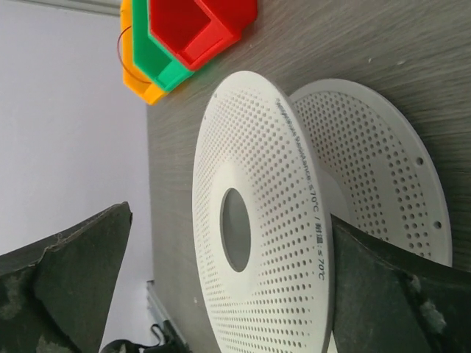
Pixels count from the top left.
Test item: indicate whether the white perforated spool at (265, 169) is located left or right of the gripper.
Answer: Right
How far in front of the end effector tip, along its axis, is the white perforated spool at (265, 169)? In cm, please.
Answer: 1.8 cm
